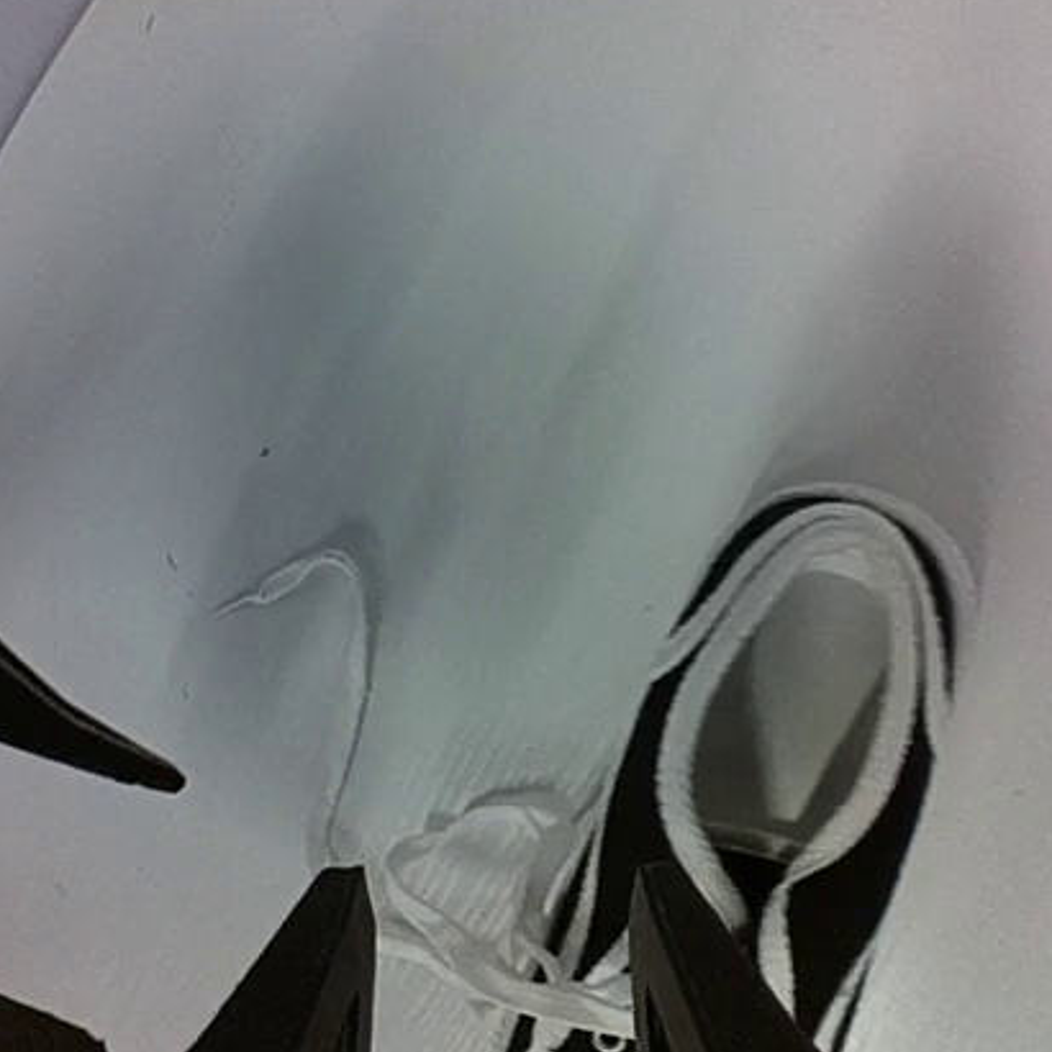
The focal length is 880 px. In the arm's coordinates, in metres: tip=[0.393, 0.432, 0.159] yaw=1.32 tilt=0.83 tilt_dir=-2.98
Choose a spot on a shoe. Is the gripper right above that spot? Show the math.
Shoe: at (773, 771)
Where the gripper would land: (678, 813)
Gap right in the image: about 0.017 m
Gap up in the image: about 0.005 m
Image right, in the arm's axes = (cos(yaw), sin(yaw)) = (cos(1.32), sin(1.32)) = (0.248, 0.969)
Image up, in the arm's axes = (-sin(yaw), cos(yaw)) = (-0.969, 0.248)
Move = gap right * image right + gap up * image up = 0.017 * (0.248, 0.969) + 0.005 * (-0.969, 0.248) = (-0.001, 0.018) m
Goal = tip + move = (0.393, 0.432) + (-0.001, 0.018) = (0.392, 0.450) m
Distance to move = sqrt((-0.001)^2 + 0.018^2) = 0.018 m
Lined up (within 0.02 m)? 0.018 < 0.02, so yes
